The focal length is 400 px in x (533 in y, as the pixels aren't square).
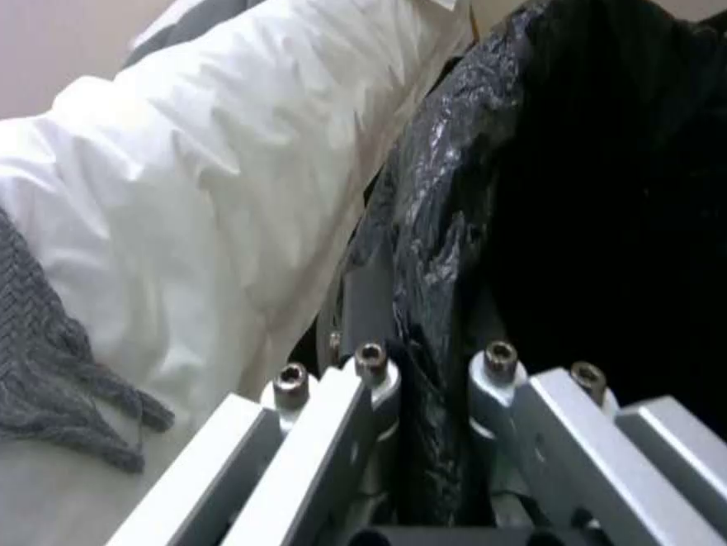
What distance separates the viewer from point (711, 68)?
0.154 meters

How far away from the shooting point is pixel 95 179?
11.97 inches

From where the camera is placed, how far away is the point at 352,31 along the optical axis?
0.623 meters

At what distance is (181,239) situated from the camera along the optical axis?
1.118ft

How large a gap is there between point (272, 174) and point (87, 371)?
0.213m

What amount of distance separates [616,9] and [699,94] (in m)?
0.052

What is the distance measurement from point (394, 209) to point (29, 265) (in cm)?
26.8

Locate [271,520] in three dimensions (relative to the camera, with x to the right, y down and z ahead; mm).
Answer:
(-14, 28, 62)

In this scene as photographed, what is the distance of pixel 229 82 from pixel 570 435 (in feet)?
1.403

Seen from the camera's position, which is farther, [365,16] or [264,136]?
[365,16]

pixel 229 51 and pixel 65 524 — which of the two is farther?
pixel 229 51

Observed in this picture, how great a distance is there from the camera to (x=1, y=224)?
259 millimetres

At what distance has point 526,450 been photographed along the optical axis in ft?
0.272

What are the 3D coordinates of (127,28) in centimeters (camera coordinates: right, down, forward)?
(-102.2, -79.4, 172.3)

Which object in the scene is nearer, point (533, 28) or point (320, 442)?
point (320, 442)

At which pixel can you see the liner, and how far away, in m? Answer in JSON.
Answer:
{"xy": [438, 214], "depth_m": 0.104}

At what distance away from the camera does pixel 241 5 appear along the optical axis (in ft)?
3.712

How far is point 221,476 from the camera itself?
72 mm
